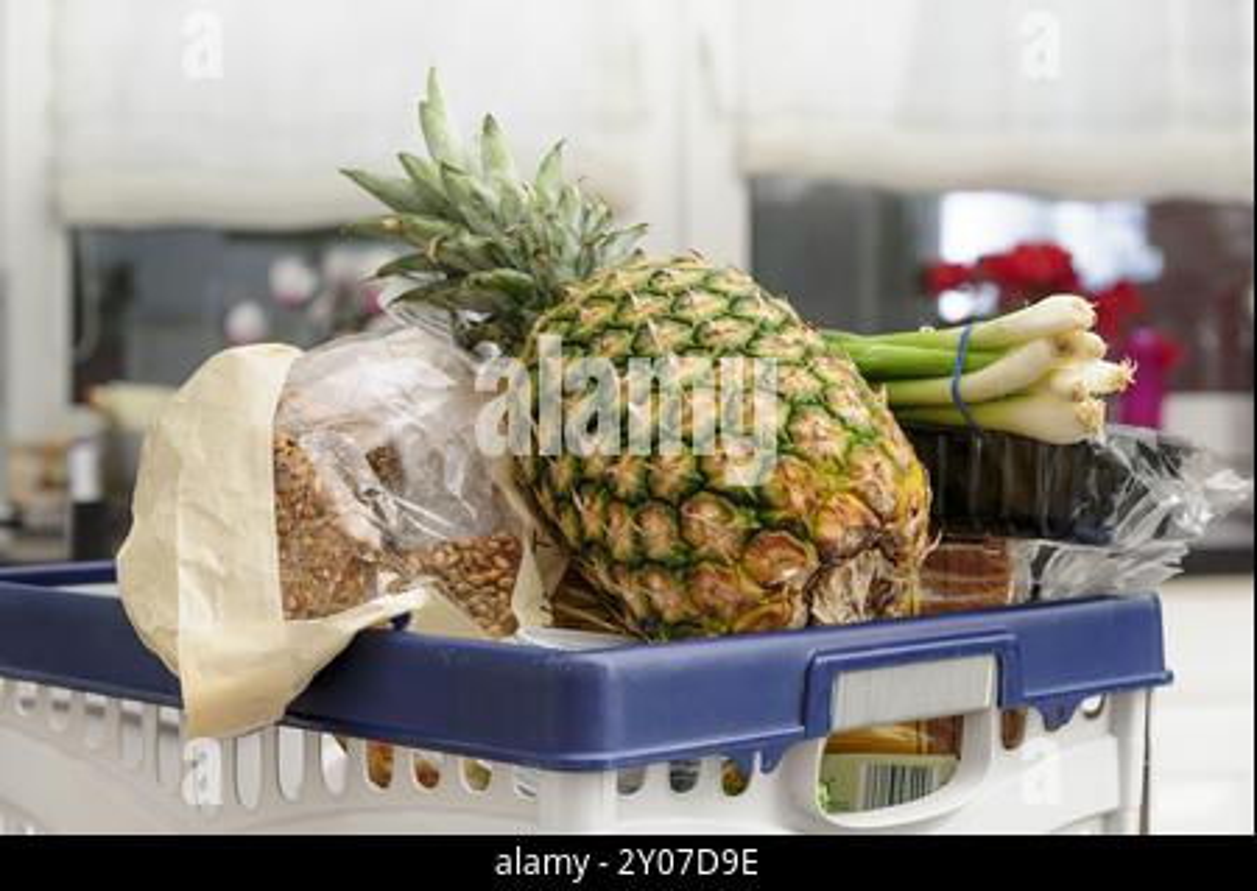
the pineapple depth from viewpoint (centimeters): 114.6
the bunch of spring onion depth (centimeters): 117.7
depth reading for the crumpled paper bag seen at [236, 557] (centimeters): 111.0
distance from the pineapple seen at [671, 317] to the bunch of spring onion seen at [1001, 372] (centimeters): 13.6
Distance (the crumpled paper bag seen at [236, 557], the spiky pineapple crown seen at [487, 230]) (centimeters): 20.5
